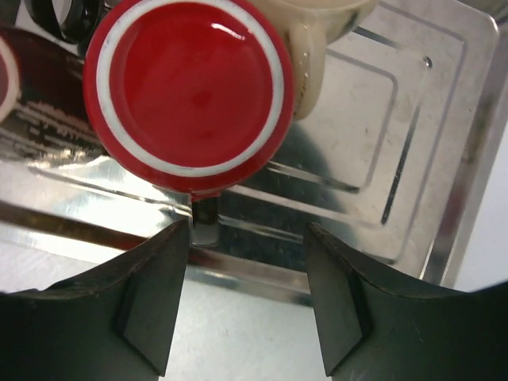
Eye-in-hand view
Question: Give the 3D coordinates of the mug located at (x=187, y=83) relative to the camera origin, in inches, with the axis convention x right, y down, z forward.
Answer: (-1.0, -1.6, 4.7)

